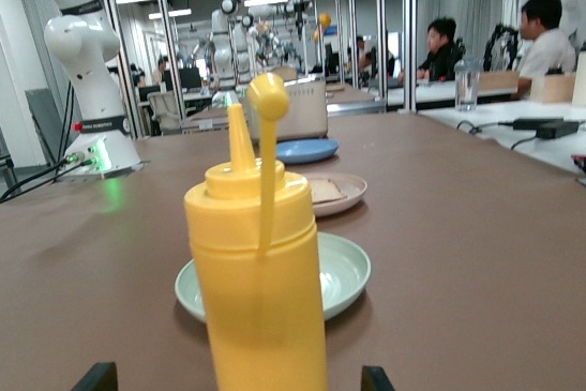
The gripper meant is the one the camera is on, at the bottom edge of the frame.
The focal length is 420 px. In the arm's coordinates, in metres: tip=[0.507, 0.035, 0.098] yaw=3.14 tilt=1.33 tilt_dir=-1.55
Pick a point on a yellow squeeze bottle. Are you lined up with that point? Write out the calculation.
Yellow squeeze bottle: at (263, 318)
Spot straight below the gripper: below the picture
Gap right in the picture ≈ 0.008 m
Gap up in the picture ≈ 0.028 m
Picture right, in the arm's axes = (cos(yaw), sin(yaw)) = (cos(3.14), sin(3.14)) = (-1.000, 0.002)
Picture up, in the arm's axes = (-sin(yaw), cos(yaw)) = (-0.002, -1.000)
Move = gap right × picture right + gap up × picture up = 0.008 × (-1.000, 0.002) + 0.028 × (-0.002, -1.000) = (-0.008, -0.028) m
New position = tip + move = (0.507, 0.035) + (-0.008, -0.028) = (0.499, 0.007) m
Length of the move = √((-0.008)² + (-0.028)²) = 0.029 m
Lined up (within 0.02 m)? 0.029 ≥ 0.02, so no
